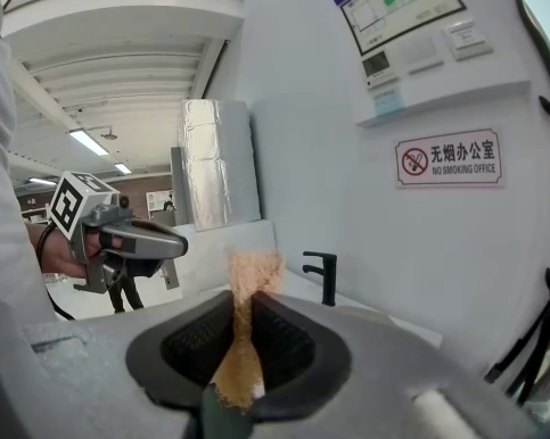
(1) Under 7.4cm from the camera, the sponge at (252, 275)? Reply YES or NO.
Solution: NO.
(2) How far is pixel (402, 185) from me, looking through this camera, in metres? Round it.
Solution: 0.40m.
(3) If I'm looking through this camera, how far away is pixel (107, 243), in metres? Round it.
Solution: 0.15m.
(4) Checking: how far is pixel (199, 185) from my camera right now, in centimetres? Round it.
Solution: 76cm.
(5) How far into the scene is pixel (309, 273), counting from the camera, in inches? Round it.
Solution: 29in.
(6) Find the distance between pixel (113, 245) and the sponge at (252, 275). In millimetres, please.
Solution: 183mm.
